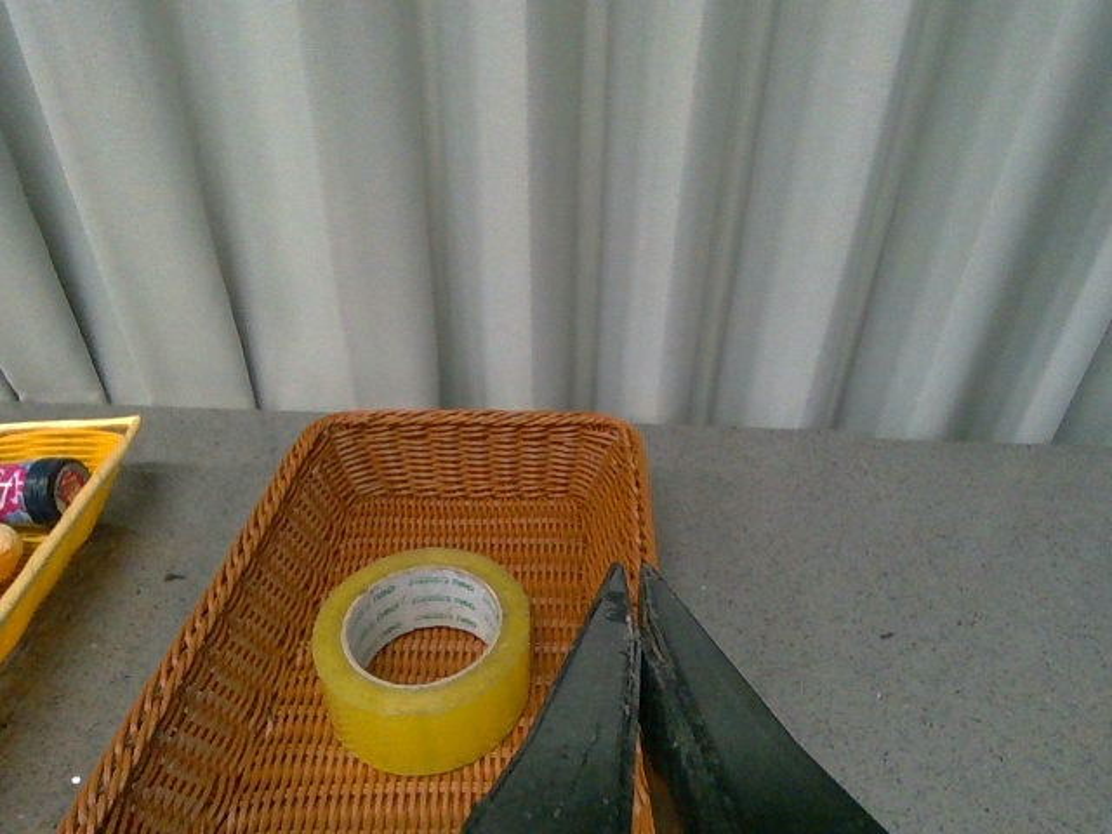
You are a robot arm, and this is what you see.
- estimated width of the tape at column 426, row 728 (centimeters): 10.3
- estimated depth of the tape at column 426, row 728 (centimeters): 31.7
